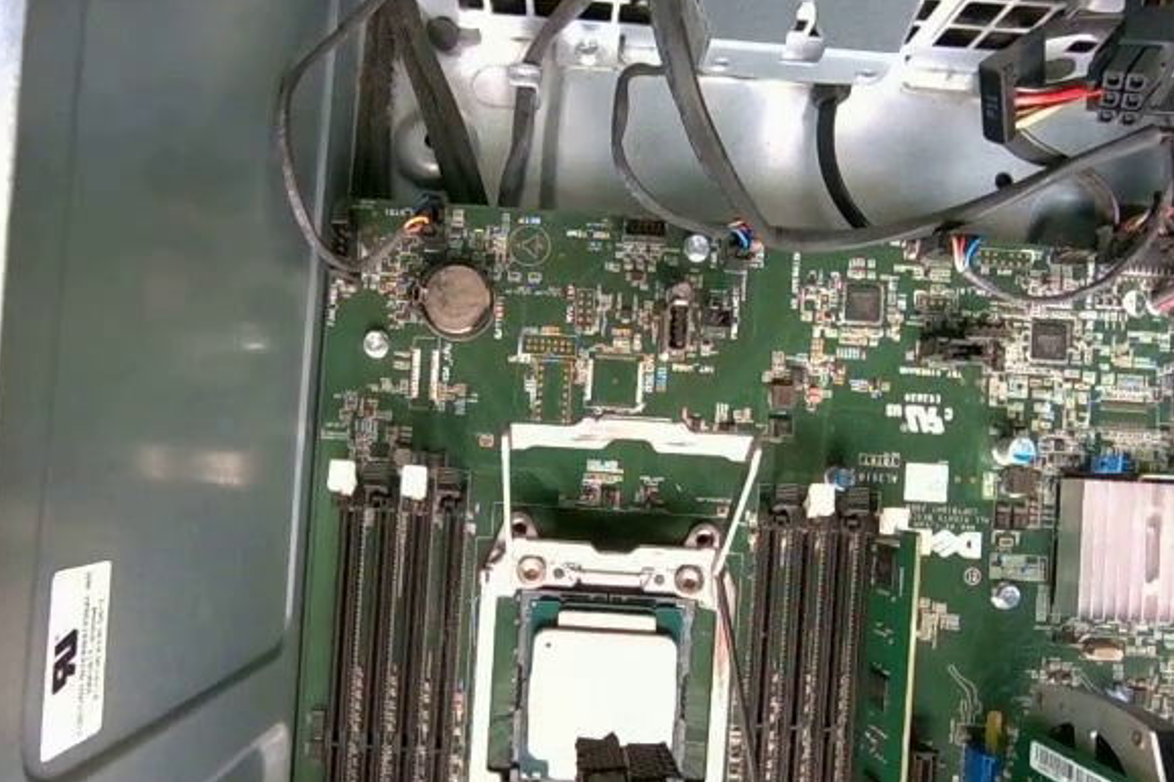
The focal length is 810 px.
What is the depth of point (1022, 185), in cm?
22.7
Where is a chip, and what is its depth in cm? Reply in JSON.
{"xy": [862, 309], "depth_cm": 24.3}
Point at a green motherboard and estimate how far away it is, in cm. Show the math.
Pixel: (571, 405)
Opposite edges: (308, 541), (1099, 589)
Apparent size = sqrt((1099 - 308)**2 + (589 - 541)**2) = 792 px
Real size ~ 23.2 cm
Depth = focal length * real size / apparent size = 810 * 23.2 / 792 = 23.7 cm
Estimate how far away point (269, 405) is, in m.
0.212
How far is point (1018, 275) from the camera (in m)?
0.244
